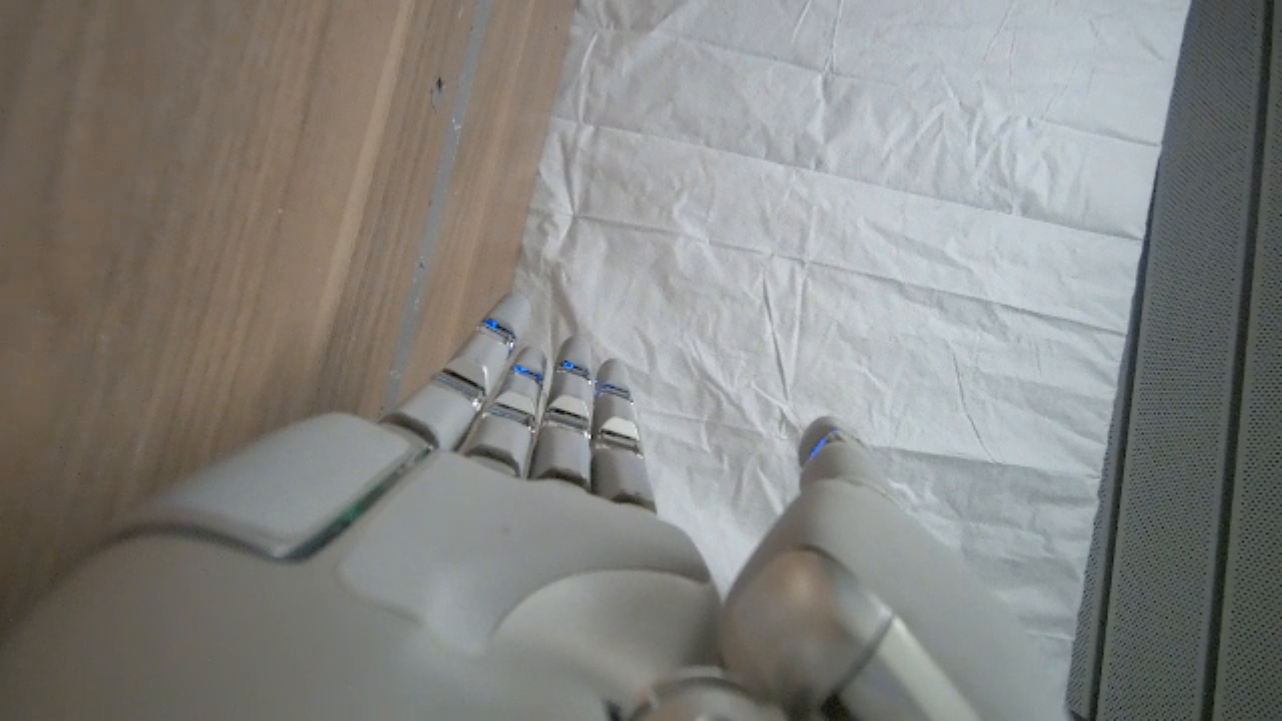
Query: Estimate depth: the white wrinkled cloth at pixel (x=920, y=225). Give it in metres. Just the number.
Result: 0.582
